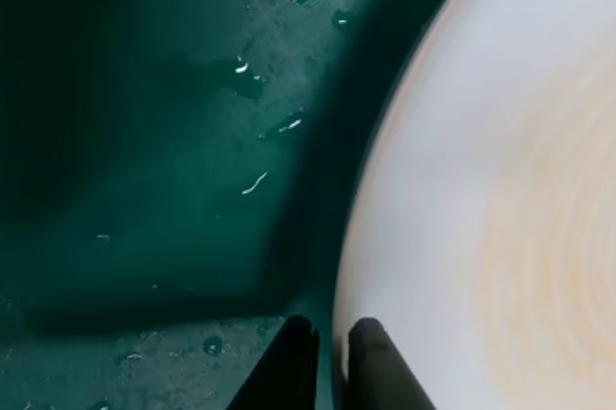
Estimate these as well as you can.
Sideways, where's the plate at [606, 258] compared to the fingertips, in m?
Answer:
Right: 0.060 meters
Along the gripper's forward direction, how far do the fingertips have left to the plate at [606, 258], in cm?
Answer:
About 2.5 centimeters
